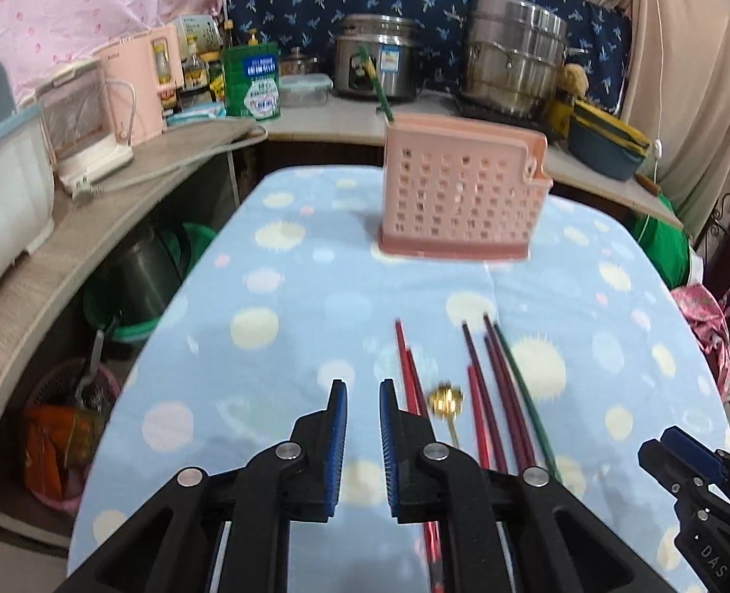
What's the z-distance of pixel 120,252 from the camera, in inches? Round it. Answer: 17
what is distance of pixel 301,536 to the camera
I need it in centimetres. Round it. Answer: 16
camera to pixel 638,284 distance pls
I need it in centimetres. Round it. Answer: 35
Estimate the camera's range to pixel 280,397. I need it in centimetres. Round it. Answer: 23
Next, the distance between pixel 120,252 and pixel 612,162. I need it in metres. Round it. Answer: 1.06
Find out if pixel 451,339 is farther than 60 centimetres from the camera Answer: no
